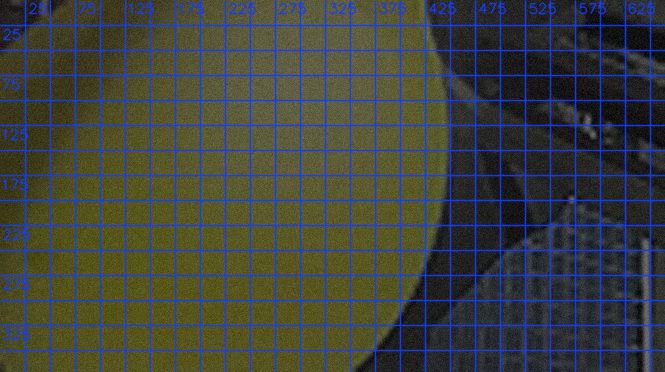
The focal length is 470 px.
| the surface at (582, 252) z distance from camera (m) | 0.954 |
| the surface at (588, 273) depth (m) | 0.951 |
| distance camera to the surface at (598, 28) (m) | 0.297 |
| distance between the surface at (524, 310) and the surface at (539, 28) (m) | 0.701 |
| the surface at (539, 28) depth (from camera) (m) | 0.280 |
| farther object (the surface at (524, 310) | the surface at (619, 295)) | surface at (619, 295) |
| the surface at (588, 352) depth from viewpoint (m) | 0.914 |
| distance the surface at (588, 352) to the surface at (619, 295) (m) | 0.170 |
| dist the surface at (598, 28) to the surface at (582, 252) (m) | 0.785 |
